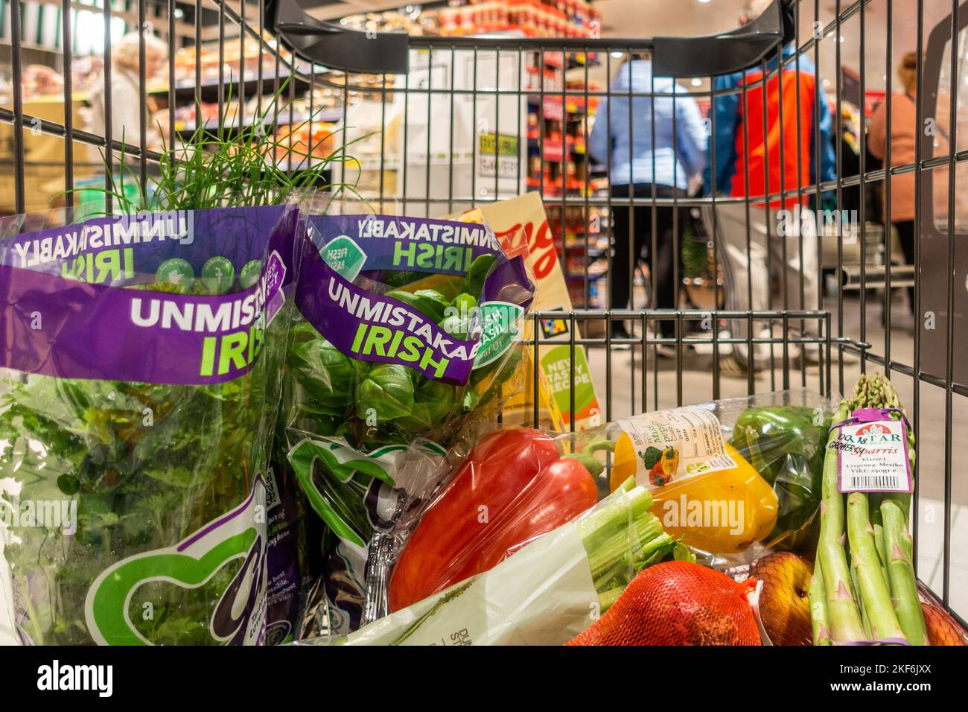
checking depth order, the cardboard food box at pixel (552, 331) or the bunch of green asparagus nearer the camera?
A. the cardboard food box
B. the bunch of green asparagus
=> B.
what length is the yellow bell pepper at pixel (707, 503)
A. 49 mm
B. 96 mm
=> B.
What does the red bell pepper at pixel (490, 512) measure lengthwise?
A. 218 mm
B. 66 mm
C. 36 mm
D. 120 mm
=> D.
